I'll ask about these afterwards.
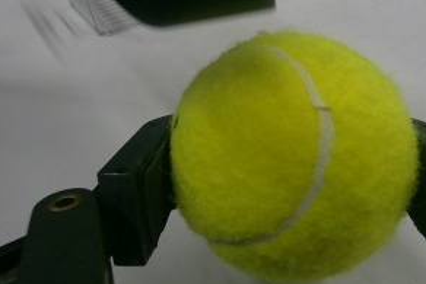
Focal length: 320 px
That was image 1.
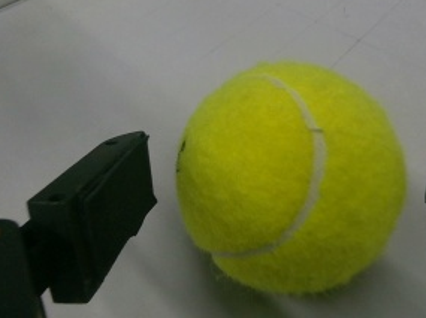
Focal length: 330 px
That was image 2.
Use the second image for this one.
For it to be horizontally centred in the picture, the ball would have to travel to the left.
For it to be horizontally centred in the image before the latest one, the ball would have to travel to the left.
